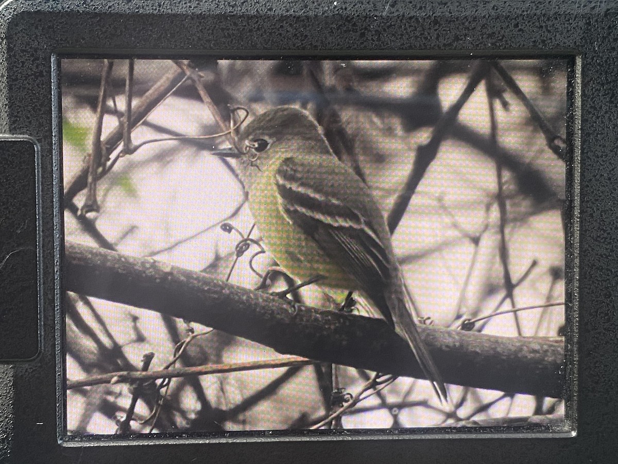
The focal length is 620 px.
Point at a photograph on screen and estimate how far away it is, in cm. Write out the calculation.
Location: (314, 238)
Opposite edges: (65, 249), (566, 234)
Size in the image = √((566 − 65)² + (249 − 234)²) = 501 px
Actual size ≈ 6.1 cm
Depth = focal length × actual size / size in the image = 620 × 6.1 / 501 = 7.5 cm
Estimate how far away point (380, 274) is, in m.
0.076
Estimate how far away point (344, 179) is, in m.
0.075
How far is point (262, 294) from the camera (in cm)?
7.5
